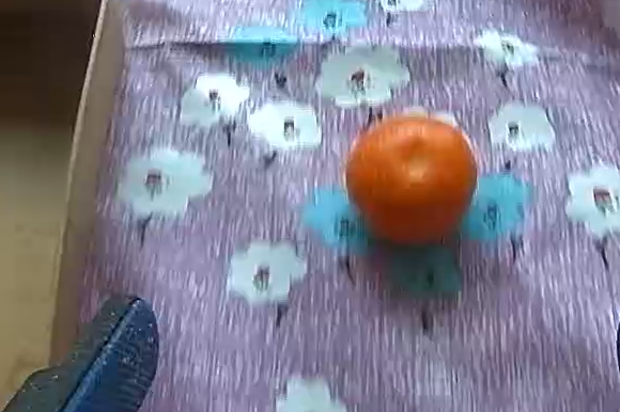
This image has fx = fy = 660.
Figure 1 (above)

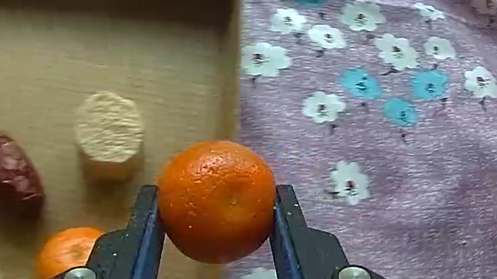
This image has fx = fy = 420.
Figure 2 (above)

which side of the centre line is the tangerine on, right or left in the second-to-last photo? right
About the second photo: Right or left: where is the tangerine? left
